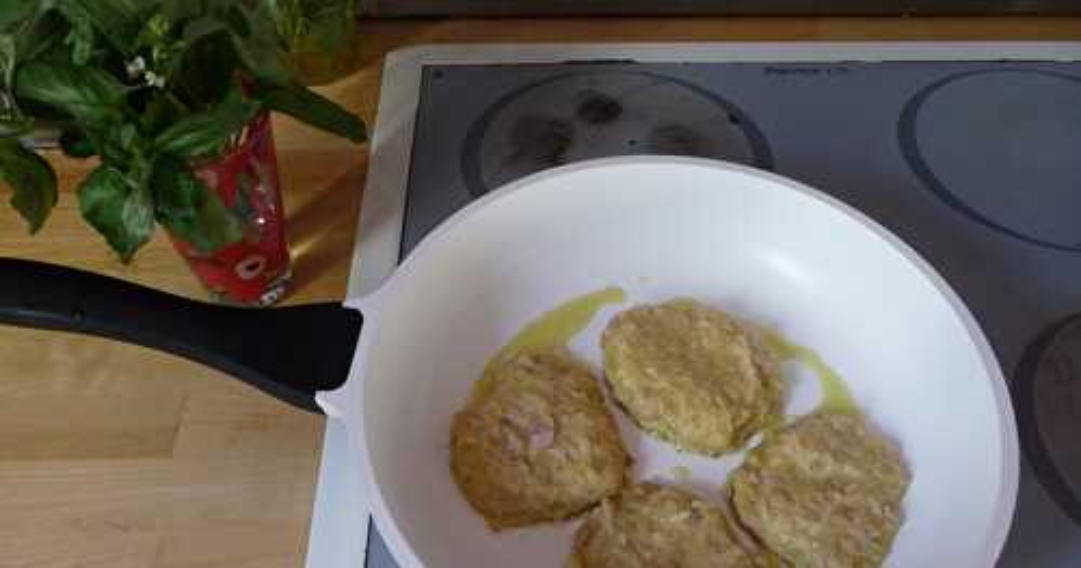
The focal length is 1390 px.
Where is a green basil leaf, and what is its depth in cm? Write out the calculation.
Location: (312, 109)
Endpoints: (256, 85), (366, 132)
Span in pixels = sqrt((366 - 256)^2 + (132 - 85)^2) = 120 px
True span ≈ 5.5 cm
Depth = focal length * true span / span in pixels = 1390 * 5.5 / 120 = 63.7 cm
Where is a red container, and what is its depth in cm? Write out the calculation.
Location: (258, 217)
Endpoints: (241, 303), (256, 117)
Span in pixels = sqrt((256 - 241)^2 + (303 - 117)^2) = 187 px
True span ≈ 9.1 cm
Depth = focal length * true span / span in pixels = 1390 * 9.1 / 187 = 67.6 cm
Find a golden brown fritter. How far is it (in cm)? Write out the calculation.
Location: (537, 441)
Endpoints: (491, 528), (578, 361)
Span in pixels = sqrt((578 - 491)^2 + (528 - 361)^2) = 188 px
True span ≈ 8.7 cm
Depth = focal length * true span / span in pixels = 1390 * 8.7 / 188 = 64.3 cm
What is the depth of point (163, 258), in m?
0.733
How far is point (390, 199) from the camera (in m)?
0.748
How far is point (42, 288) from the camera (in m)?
0.630
